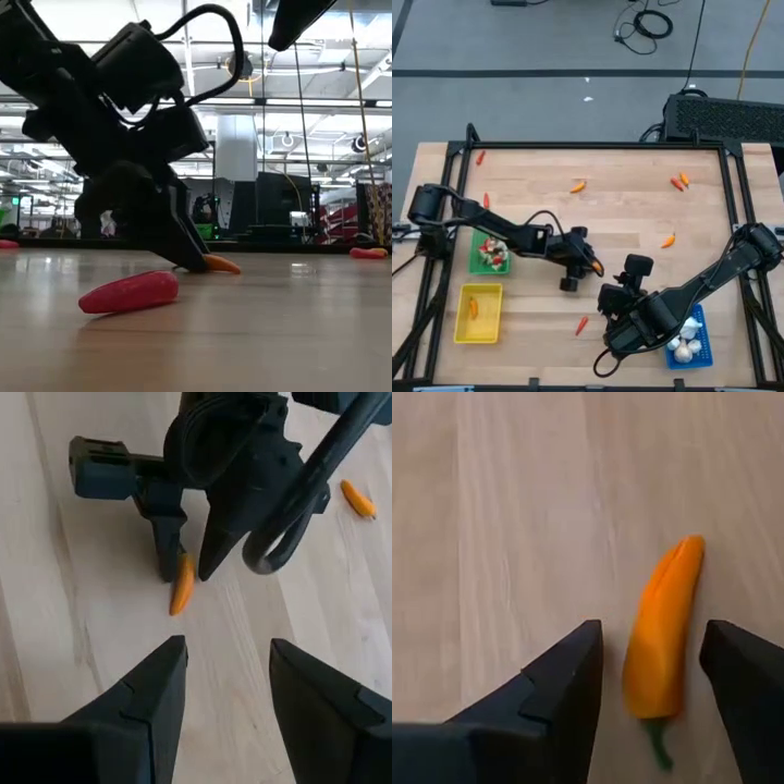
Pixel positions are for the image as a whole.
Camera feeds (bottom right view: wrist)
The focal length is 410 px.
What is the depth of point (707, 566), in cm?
10.8
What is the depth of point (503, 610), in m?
0.109
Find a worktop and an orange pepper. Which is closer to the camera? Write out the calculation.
Worktop: at (466, 532), depth ≈ 11.8 cm
Orange pepper: at (664, 635), depth ≈ 9.7 cm
Depths: 9.7 < 11.8
Answer: orange pepper
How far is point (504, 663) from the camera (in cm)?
10.3
